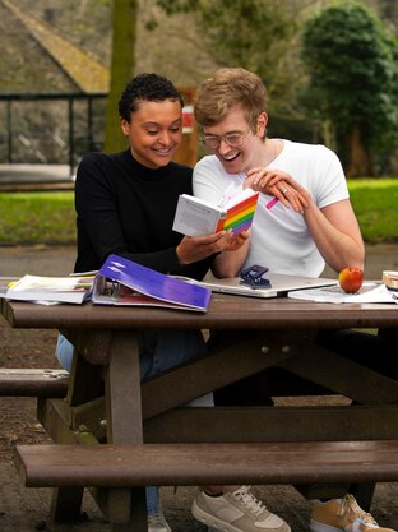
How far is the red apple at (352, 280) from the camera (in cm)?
479.7
